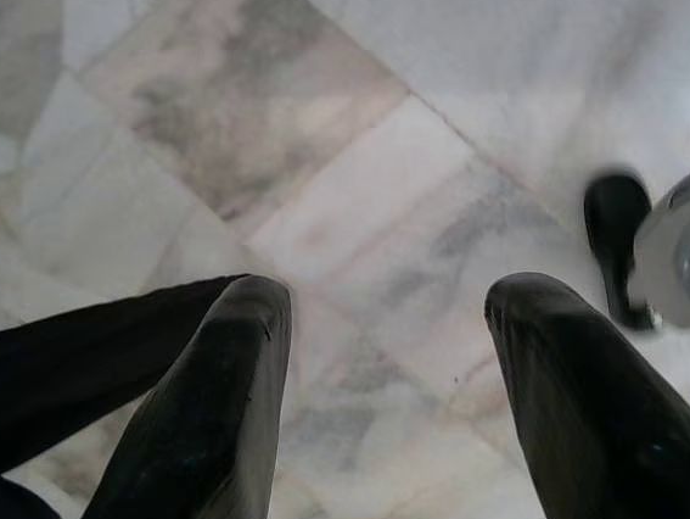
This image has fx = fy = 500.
- lens-to-marble floor at (329, 117) distance (metres): 0.649
- the spot at pixel (123, 169) camera distance (metres): 0.771
- distance from camera to the spot at pixel (325, 436) (metres): 0.716
- Distance (the marble floor at (329, 117), the spot at pixel (415, 107)) (metres): 0.113
- estimated depth of the spot at pixel (403, 111) (metres): 0.621
- depth of the spot at pixel (492, 517) (metres): 0.658
